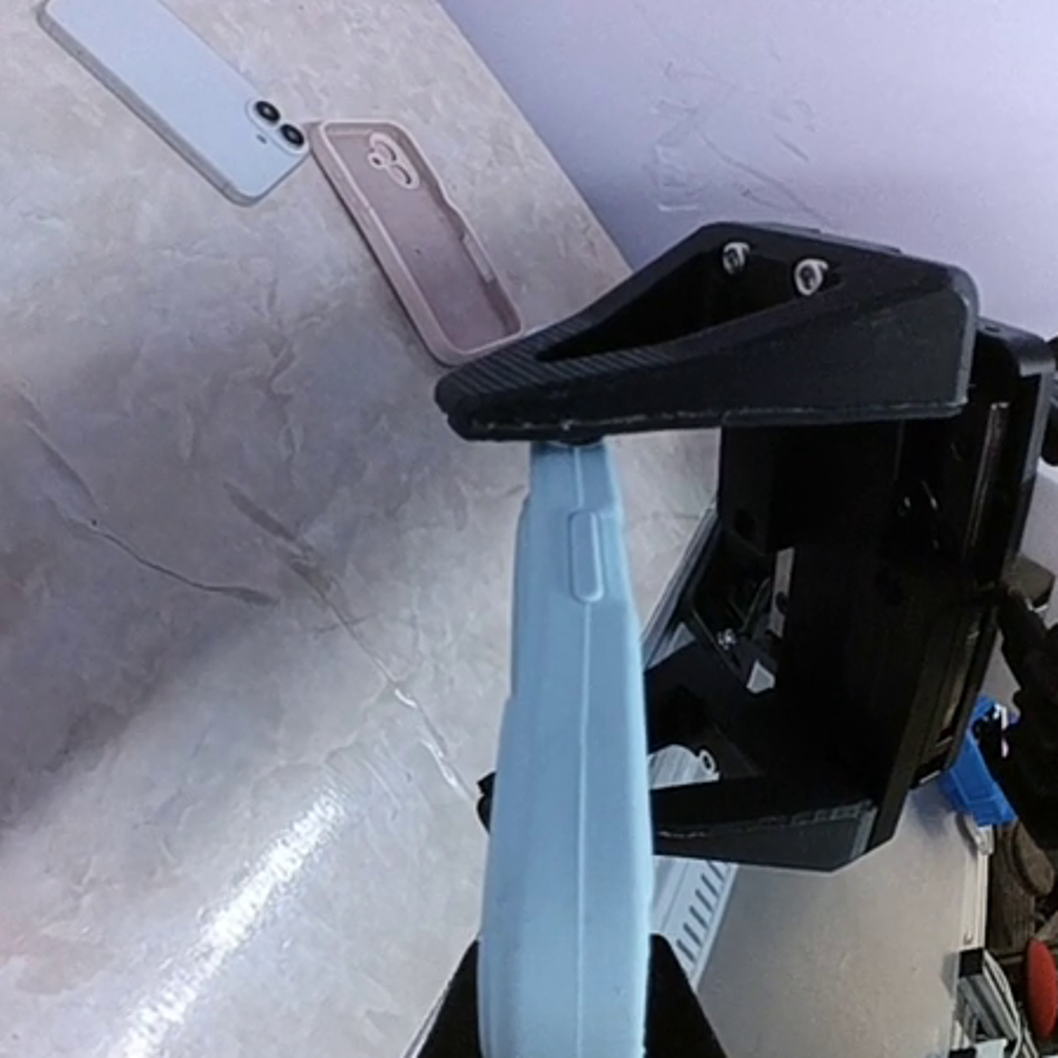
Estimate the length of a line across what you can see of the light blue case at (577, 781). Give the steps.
True size ≈ 1.2 cm
Endpoints: (495, 779), (646, 783)
Apparent size = sqrt((646 - 495)^2 + (783 - 779)^2) = 151 px
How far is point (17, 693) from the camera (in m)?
0.199
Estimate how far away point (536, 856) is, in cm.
6.1
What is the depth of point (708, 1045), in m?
0.068
